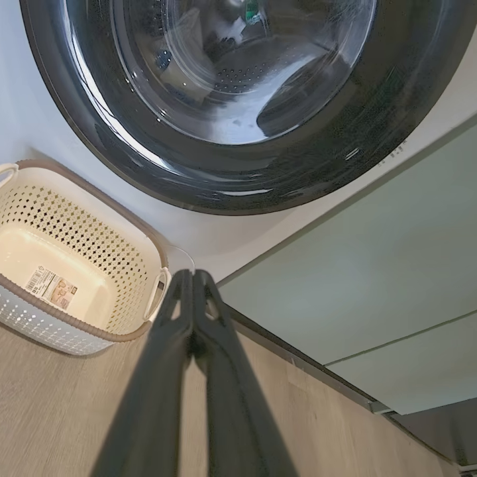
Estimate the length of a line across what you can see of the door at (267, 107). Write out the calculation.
Actual size ≈ 46.6 cm
Edges: (57, 107), (432, 107)
Size in the image = 432 − 57 = 375 px
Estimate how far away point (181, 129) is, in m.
0.460
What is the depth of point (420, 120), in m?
0.370
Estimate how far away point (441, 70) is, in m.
0.334
